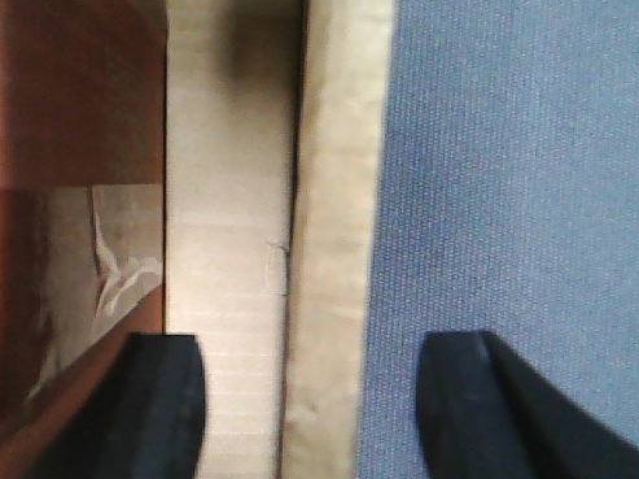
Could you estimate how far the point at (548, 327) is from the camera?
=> 26.1 centimeters.
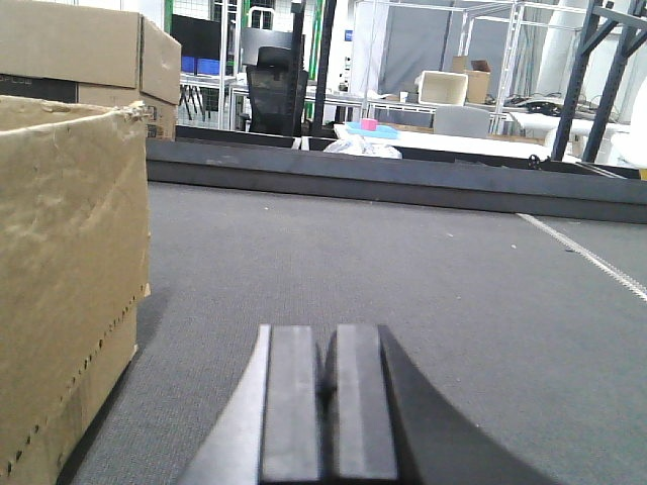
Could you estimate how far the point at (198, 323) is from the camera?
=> 47.1 centimeters.
